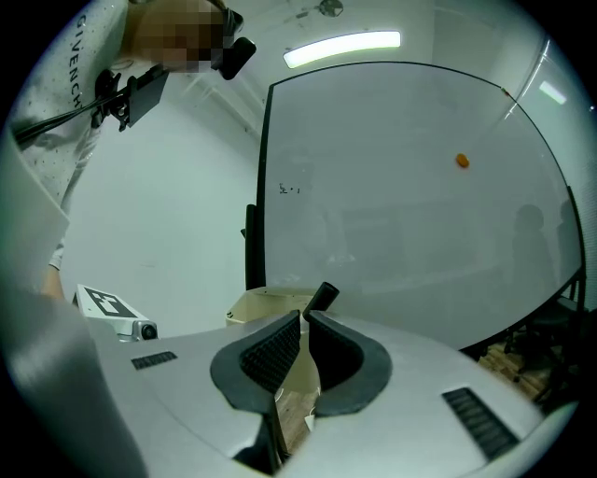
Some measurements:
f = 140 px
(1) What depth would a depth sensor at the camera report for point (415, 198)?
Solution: 7.9 inches
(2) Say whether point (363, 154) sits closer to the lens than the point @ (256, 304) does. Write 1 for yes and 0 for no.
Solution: 0
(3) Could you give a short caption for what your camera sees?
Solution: Gripper jaws facing a large whiteboard
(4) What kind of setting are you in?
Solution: I'm in an indoor room with pale walls and bright ceiling lights.
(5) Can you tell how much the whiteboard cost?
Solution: No, the photo can't show that.
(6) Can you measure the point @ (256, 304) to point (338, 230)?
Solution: 7.0 inches
